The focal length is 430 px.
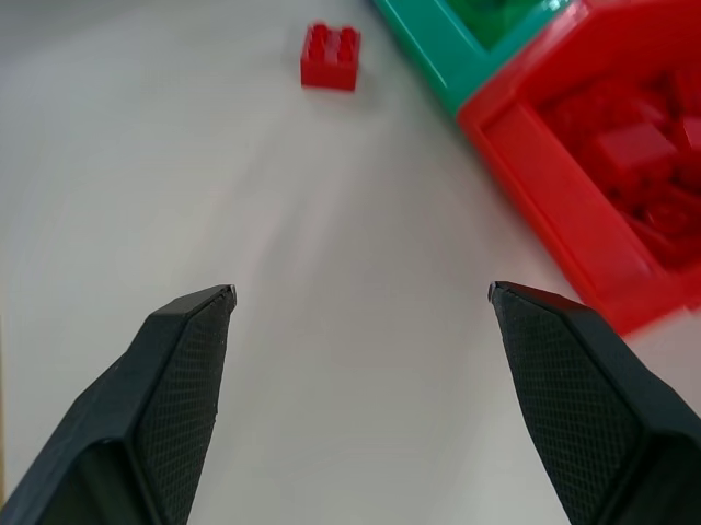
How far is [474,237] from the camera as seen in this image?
0.210 meters

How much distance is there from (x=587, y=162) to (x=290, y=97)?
16.1 cm

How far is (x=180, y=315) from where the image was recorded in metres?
0.076

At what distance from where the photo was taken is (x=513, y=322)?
3.64 inches

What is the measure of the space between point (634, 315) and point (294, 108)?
19.5 cm

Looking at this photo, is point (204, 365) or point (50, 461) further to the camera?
point (204, 365)

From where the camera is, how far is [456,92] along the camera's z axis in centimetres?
21.0

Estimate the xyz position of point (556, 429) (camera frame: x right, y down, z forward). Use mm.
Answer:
(36, 29, 73)

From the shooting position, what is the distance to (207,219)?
21.2cm

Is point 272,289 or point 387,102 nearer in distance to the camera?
point 272,289

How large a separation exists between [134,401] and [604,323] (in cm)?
7.4

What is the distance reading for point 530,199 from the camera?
18.3 centimetres

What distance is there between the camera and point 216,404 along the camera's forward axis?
0.287 ft

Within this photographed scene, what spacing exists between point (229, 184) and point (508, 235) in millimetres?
143

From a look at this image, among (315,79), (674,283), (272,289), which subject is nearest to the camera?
(674,283)

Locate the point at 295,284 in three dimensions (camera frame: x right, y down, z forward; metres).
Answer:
(-0.023, 0.010, 0.196)

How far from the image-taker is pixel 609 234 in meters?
0.165

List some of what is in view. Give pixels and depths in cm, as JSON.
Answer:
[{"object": "red bin", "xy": [615, 164], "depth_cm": 18.3}, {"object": "red block", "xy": [331, 55], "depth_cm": 24.2}]
